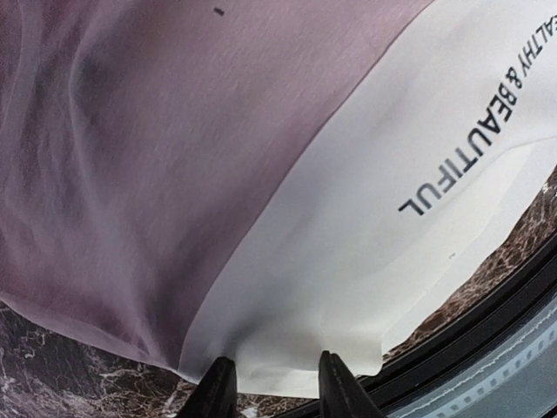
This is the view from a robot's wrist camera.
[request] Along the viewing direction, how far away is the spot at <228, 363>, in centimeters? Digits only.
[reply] 8.6
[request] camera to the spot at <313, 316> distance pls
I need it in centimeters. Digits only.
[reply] 9.3
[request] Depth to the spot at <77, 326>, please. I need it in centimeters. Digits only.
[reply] 9.5
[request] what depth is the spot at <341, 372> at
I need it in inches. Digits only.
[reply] 3.0
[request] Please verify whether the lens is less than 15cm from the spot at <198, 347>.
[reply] Yep.
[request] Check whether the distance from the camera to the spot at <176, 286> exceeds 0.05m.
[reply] Yep.
